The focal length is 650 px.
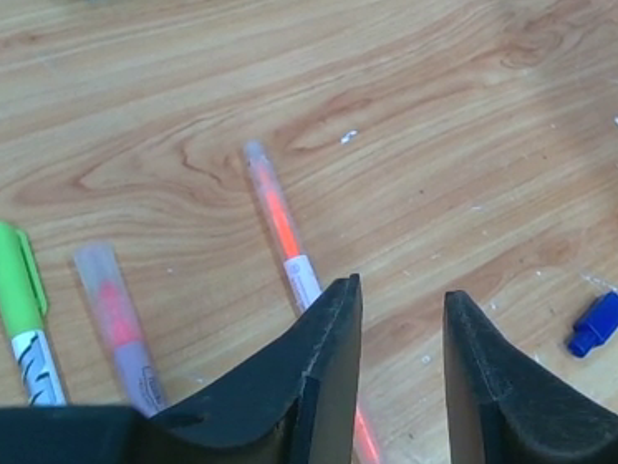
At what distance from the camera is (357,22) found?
31.4cm

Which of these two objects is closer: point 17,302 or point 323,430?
point 323,430

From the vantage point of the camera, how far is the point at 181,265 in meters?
0.256

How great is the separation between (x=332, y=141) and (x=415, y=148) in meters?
0.039

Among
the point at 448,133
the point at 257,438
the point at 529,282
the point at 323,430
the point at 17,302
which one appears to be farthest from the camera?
the point at 448,133

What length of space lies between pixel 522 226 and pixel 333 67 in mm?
115

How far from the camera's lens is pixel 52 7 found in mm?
286

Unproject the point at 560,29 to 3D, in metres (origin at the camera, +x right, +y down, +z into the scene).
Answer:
(0.138, -0.112, 0.339)

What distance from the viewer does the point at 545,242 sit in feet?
0.947

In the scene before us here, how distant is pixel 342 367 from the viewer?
113 millimetres

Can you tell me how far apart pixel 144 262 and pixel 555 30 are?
0.806 feet

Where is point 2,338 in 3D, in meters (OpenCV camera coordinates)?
(-0.103, 0.036, 0.236)

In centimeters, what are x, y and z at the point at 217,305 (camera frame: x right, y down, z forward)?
(-3.4, 2.8, 25.3)

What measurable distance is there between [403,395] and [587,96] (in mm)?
190

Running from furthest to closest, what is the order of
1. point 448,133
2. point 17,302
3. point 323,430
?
1. point 448,133
2. point 17,302
3. point 323,430

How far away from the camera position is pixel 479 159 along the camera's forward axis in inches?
11.74

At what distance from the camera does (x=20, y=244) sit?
24.4 cm

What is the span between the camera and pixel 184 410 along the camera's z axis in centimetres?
8.3

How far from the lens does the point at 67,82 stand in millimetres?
275

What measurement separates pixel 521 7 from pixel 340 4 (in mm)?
103

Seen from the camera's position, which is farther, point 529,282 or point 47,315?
point 529,282

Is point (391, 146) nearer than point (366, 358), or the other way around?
point (366, 358)

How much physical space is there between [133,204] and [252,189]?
0.152ft
